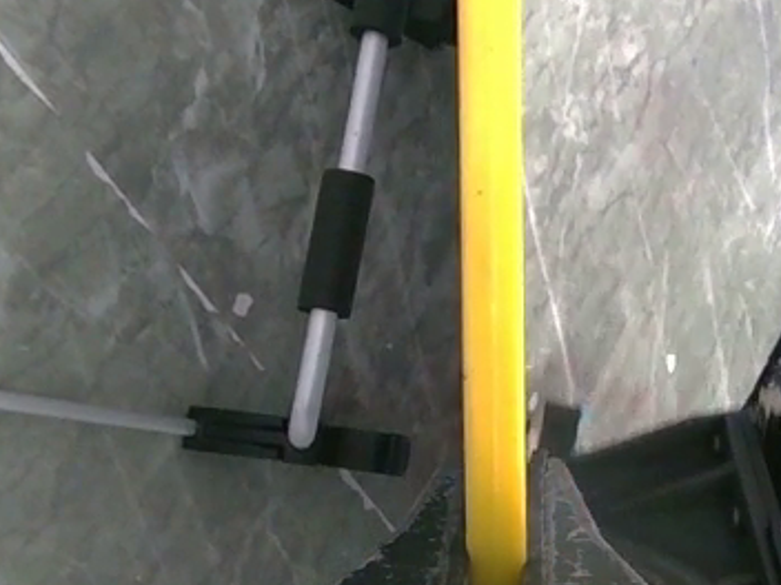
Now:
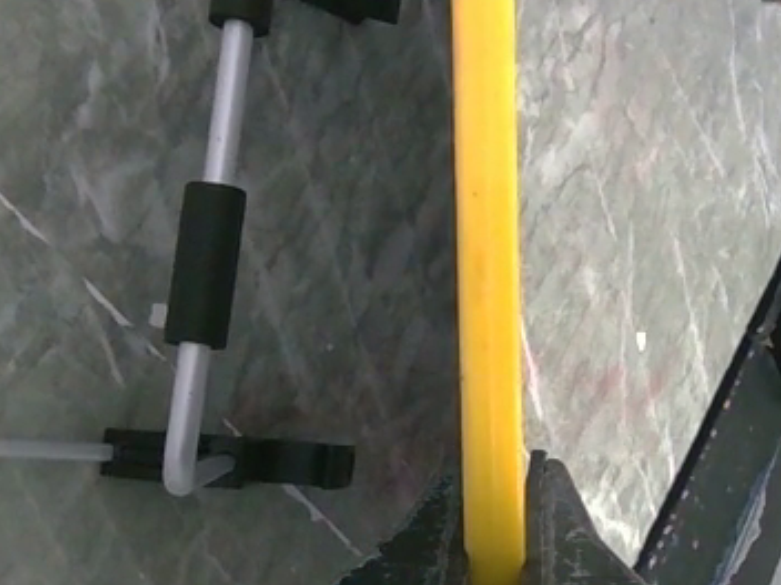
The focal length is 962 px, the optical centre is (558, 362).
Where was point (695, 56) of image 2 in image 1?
[732, 96]
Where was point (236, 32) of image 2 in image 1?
[372, 41]
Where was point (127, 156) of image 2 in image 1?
[224, 156]
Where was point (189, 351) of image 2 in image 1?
[319, 316]
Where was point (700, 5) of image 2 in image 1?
[738, 49]
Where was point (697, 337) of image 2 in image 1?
[723, 364]
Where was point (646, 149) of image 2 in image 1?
[684, 181]
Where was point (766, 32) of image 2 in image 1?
out of view
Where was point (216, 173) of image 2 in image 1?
[350, 163]
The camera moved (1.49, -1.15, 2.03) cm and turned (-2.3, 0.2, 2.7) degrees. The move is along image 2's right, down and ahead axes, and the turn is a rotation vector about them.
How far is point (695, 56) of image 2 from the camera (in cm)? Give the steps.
Match in image 1: (732, 96)
Lens distortion: small
Without the rotation = (732, 96) rotated by (2.3, -0.2, -2.7) degrees = (717, 46)
Parallax in x = 717 - 695 = 22 px
Pixels from centre = 717 - 558 = 159 px
Depth = (focal length * move right - pixels from centre * move ahead) / parallax = (962 * 1.49 - 159 * 2.03) / 22 = (1433.38 - 322.77) / 22 = 1110.61 / 22 = 50.5 cm
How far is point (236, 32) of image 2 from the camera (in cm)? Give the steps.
Match in image 1: (372, 41)
Lens distortion: small
Without the rotation = (372, 41) rotated by (2.3, -0.2, -2.7) degrees = (350, 7)
Parallax in x = 350 - 236 = 114 px
Pixels from centre = 350 - 558 = -208 px
Depth = (focal length * move right - pixels from centre * move ahead) / parallax = (962 * 1.49 - (-208) * 2.03) / 114 = (1433.38 - (-422.24)) / 114 = 1855.62 / 114 = 16.3 cm
